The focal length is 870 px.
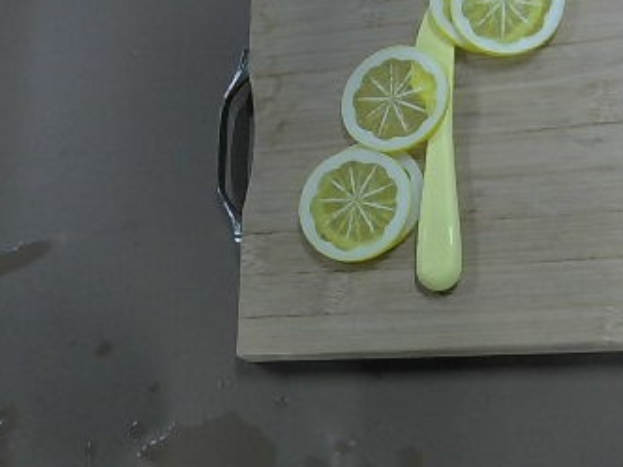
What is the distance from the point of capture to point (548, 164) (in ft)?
1.368

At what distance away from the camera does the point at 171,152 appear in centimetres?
50.5

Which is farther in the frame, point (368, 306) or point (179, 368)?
point (179, 368)

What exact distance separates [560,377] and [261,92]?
0.716 ft

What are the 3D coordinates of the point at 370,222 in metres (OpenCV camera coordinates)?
(0.029, -0.006, 0.430)

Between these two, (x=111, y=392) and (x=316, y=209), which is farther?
(x=111, y=392)

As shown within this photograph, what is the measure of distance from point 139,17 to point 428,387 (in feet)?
0.936

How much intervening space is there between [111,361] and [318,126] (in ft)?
0.559

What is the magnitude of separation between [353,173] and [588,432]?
0.170 metres

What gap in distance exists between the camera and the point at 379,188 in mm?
433

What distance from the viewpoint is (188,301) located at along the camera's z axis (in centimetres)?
47.7

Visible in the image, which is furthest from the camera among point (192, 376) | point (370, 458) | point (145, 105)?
point (145, 105)

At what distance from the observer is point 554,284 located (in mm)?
401

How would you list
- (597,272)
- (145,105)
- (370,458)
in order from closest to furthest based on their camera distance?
(597,272) → (370,458) → (145,105)

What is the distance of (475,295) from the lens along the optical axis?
411 millimetres

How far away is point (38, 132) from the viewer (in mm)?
539

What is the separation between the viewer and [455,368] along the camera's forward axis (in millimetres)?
421

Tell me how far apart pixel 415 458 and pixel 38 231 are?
0.258 metres

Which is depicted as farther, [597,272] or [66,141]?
[66,141]

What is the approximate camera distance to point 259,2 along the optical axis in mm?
495

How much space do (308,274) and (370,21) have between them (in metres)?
0.142

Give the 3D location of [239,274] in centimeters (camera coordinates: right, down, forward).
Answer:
(-3.9, 2.2, 47.1)

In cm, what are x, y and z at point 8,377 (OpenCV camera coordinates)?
(-17.0, 8.2, 49.9)
